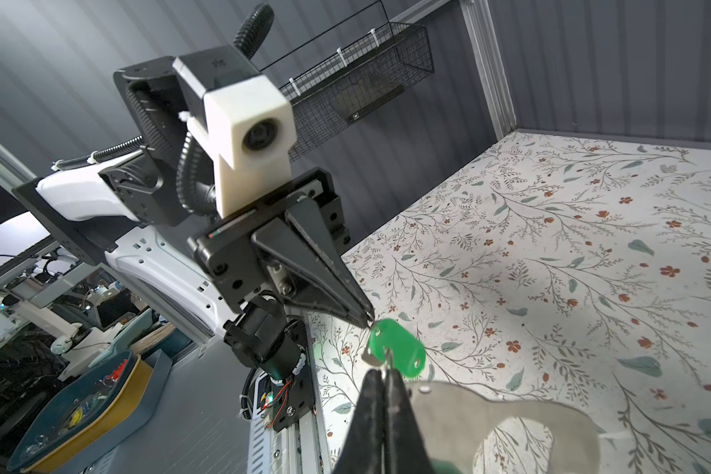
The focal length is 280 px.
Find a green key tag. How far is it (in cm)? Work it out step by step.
Location: (389, 336)
Edges: (372, 328), (422, 370)
Size in pixels = √((422 − 372)² + (370 − 328)²) = 65 px
Actual size ≈ 3.6 cm
Distance from the camera = focal length × actual size / size in pixels = 280 × 3.6 / 65 = 15.5 cm
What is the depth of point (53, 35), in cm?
49.4
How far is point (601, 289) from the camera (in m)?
0.355
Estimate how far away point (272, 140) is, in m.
0.141
